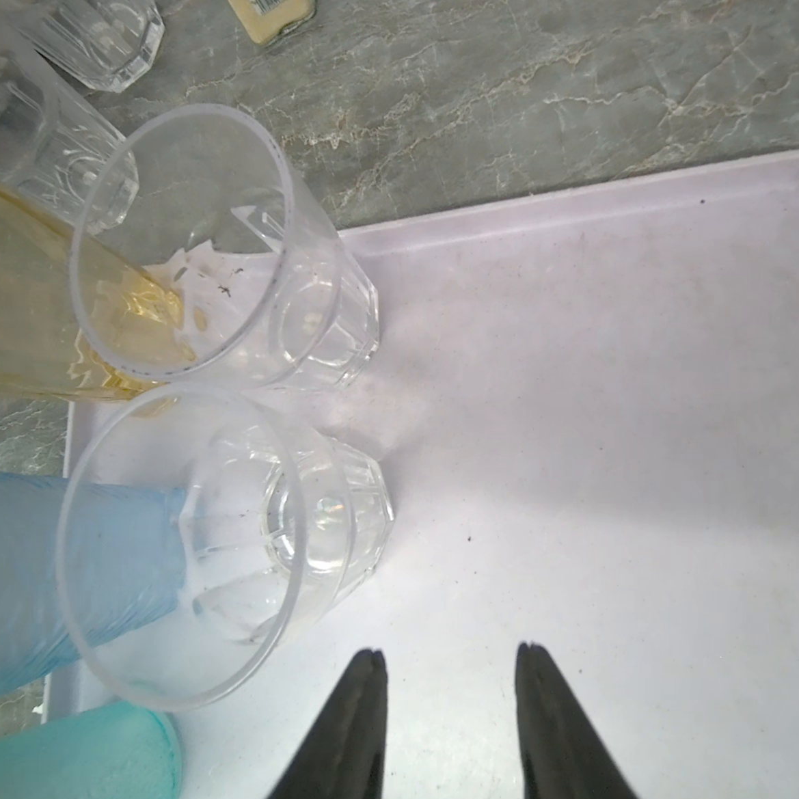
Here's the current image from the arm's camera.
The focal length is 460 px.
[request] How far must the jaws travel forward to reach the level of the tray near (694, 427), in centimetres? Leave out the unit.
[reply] 9.5
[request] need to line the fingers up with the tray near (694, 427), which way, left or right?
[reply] right
